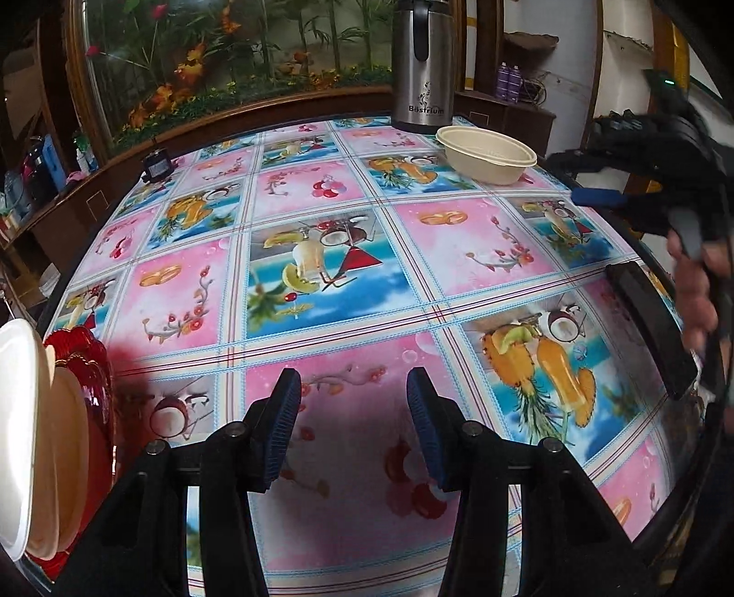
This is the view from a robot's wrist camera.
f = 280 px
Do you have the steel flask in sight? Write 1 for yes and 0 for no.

1

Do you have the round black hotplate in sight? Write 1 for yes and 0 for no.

0

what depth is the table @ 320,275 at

0.223 metres

